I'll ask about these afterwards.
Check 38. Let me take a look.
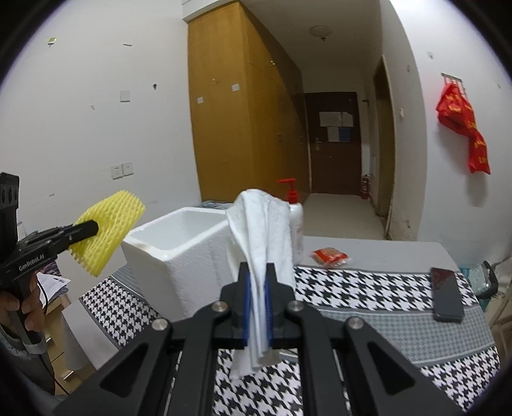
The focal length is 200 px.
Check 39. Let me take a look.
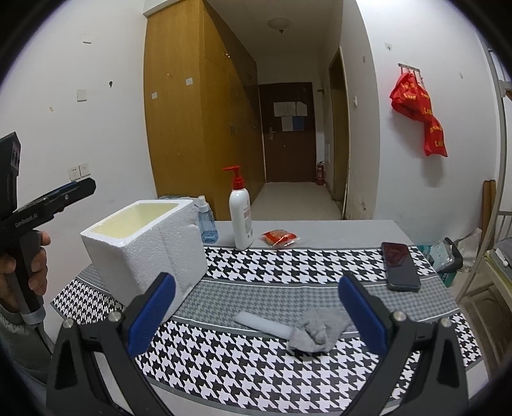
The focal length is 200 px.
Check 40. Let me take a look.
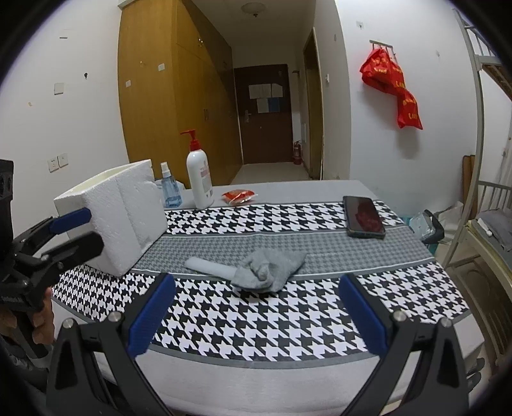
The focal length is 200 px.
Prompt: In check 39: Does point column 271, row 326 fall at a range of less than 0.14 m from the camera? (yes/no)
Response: No.

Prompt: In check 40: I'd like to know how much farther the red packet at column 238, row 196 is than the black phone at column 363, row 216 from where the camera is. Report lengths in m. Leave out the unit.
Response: 0.12

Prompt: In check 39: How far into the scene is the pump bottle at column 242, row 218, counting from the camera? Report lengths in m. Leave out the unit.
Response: 0.45

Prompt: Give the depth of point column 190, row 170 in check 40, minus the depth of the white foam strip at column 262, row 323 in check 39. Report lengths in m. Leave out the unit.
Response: 0.17

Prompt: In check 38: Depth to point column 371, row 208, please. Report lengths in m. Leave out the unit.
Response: 2.82

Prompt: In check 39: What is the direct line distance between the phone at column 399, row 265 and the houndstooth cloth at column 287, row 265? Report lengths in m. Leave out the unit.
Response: 0.25

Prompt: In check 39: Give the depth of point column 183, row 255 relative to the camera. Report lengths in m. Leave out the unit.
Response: 0.32

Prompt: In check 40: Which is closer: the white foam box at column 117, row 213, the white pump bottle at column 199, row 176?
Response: white foam box

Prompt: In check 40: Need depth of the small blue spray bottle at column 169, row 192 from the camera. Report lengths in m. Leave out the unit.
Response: 0.50

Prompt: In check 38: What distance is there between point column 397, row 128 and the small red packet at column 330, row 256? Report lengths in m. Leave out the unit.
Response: 1.78

